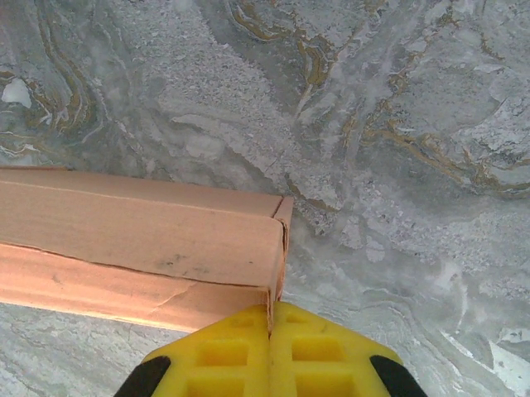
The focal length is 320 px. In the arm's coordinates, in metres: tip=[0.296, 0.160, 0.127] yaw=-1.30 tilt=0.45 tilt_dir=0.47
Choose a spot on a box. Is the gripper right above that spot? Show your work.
Box: pixel (142, 232)
Where the gripper would land: (285, 254)
Offset right in the picture ≈ -0.041 m
Offset up in the picture ≈ 0.025 m
Picture right, in the arm's axes = (cos(yaw), sin(yaw)) = (cos(-1.30), sin(-1.30)) = (0.267, -0.964)
Picture up, in the arm's axes = (-sin(yaw), cos(yaw)) = (0.964, 0.267)
Move = offset right × picture right + offset up × picture up = -0.041 × (0.267, -0.964) + 0.025 × (0.964, 0.267) = (0.013, 0.046) m
New position = tip + move = (0.296, 0.160) + (0.013, 0.046) = (0.309, 0.206) m
Distance to move = √(0.013² + 0.046²) = 0.048 m
Lined up (within 0.02 m)? 0.048 ≥ 0.02, so no
